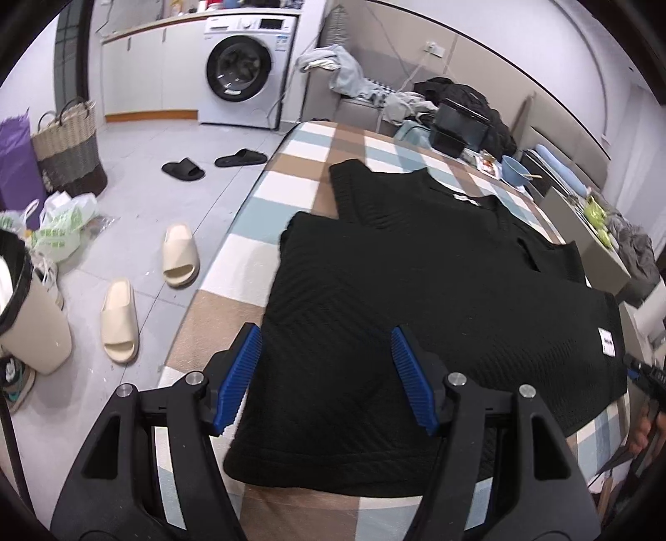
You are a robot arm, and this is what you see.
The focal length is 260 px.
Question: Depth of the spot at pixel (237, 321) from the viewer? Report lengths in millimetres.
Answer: 194

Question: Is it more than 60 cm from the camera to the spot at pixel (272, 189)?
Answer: Nope.

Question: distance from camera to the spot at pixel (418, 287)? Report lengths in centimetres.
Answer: 21.5

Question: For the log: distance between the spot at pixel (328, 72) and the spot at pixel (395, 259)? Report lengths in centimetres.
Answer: 166.8

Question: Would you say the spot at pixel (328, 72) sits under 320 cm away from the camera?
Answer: Yep.

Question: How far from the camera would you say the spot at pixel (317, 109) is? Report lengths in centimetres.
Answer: 155.1

